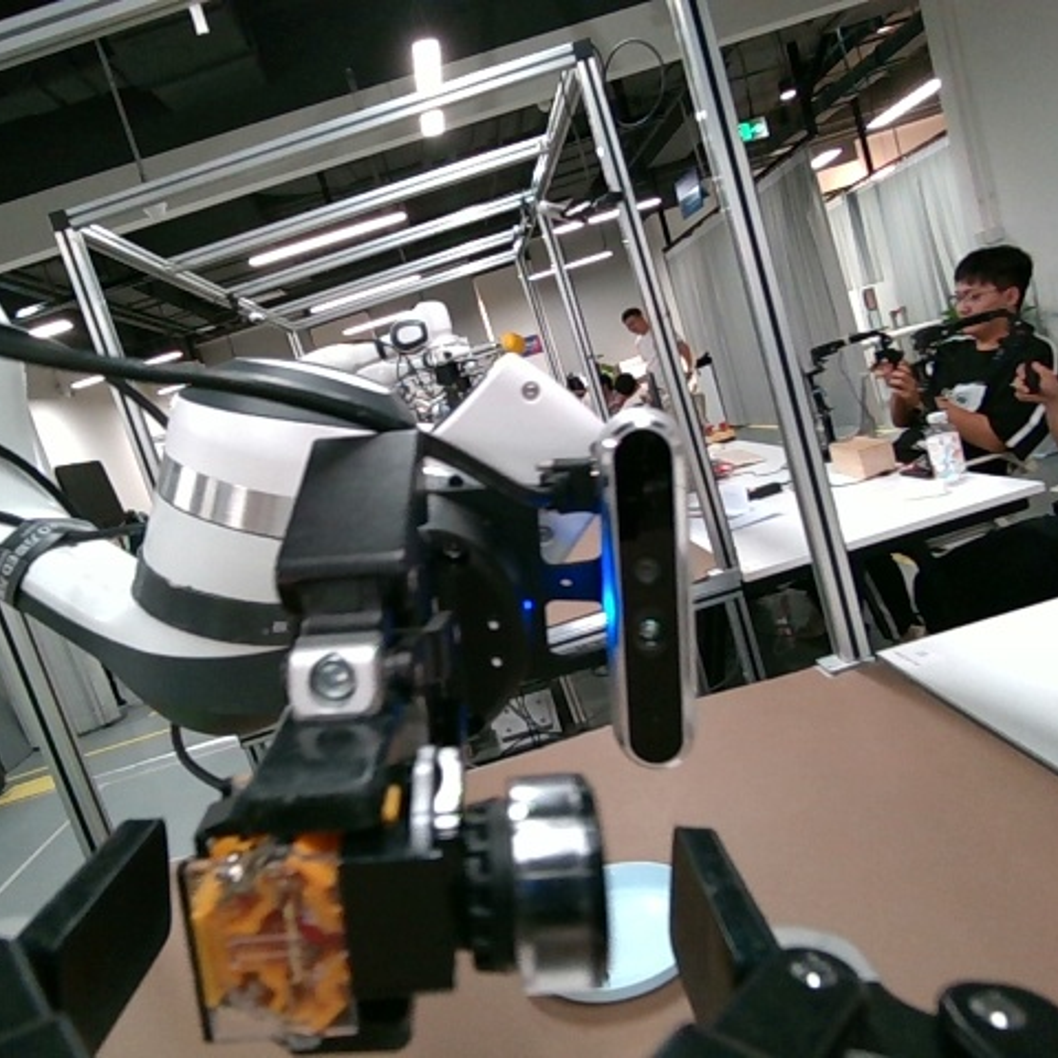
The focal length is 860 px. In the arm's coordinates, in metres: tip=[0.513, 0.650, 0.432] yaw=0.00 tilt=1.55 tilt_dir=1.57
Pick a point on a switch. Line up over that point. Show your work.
Switch: at (400, 904)
Going straight down, the gripper lands: below the picture
Gap right in the picture ≈ -0.012 m
Gap up in the picture ≈ 0.011 m
Picture right, in the arm's axes = (cos(yaw), sin(yaw)) = (cos(0.00), sin(0.00)) = (1.000, 0.000)
Picture up, in the arm's axes = (-sin(yaw), cos(yaw)) = (0.000, 1.000)
Move = gap right × picture right + gap up × picture up = -0.012 × (1.000, 0.000) + 0.011 × (0.000, 1.000) = (-0.012, 0.011) m
New position = tip + move = (0.513, 0.650) + (-0.012, 0.011) = (0.501, 0.661) m
Distance to move = √((-0.012)² + 0.011²) = 0.016 m
Lined up already (within 0.02 m)? 0.016 < 0.02, so yes
